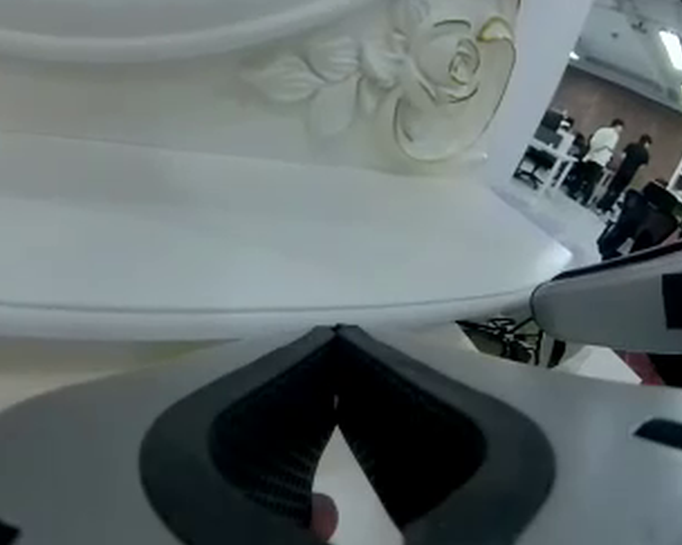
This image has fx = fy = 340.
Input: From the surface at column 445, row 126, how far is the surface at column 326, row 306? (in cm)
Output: approx 19.2 centimeters
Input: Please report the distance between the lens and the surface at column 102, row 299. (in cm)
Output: The camera is 9.9 centimeters from the surface at column 102, row 299.
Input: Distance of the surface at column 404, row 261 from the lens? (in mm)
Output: Depth: 178 millimeters.
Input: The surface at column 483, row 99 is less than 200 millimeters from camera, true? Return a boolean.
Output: False
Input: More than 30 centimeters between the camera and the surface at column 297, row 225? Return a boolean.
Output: False
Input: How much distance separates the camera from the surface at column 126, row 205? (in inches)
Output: Estimated at 5.3 inches.
